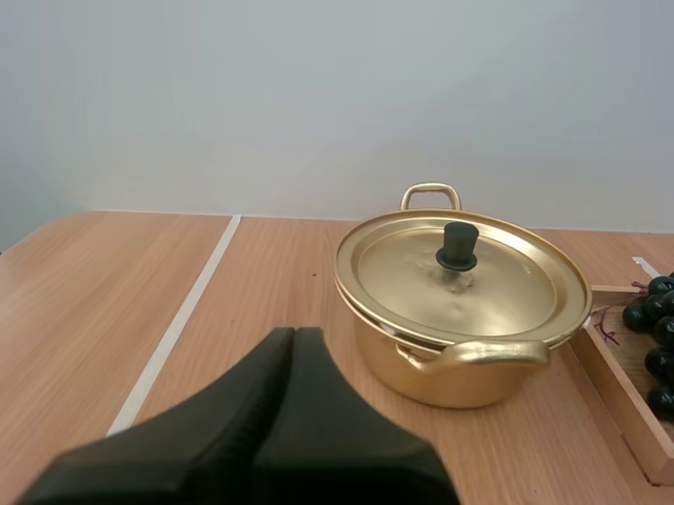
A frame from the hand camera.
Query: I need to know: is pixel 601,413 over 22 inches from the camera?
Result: no
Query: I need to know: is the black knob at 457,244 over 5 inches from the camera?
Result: yes
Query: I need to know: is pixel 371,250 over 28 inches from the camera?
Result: no
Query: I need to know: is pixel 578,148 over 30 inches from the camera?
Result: no
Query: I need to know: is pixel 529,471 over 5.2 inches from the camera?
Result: yes
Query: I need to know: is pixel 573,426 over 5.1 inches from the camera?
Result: yes
